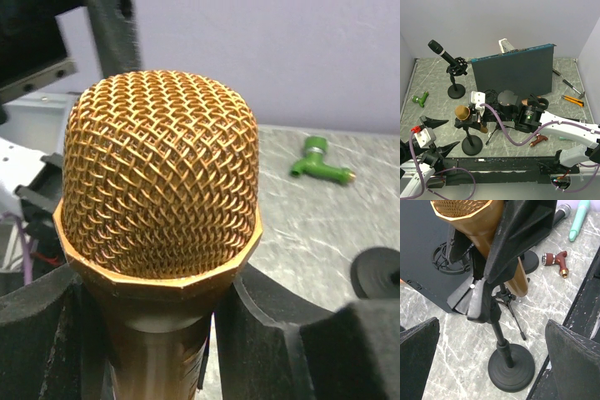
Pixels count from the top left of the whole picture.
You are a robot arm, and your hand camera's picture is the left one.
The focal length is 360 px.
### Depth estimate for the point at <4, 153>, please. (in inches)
Around 14.7 in.

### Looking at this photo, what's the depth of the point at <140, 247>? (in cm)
Around 7.2 cm.

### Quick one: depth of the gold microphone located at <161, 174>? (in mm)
Around 66 mm.

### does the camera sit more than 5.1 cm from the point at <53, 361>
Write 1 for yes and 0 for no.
1

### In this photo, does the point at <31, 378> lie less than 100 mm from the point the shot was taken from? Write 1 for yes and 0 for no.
1

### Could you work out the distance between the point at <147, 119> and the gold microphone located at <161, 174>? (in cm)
Around 1.1 cm.

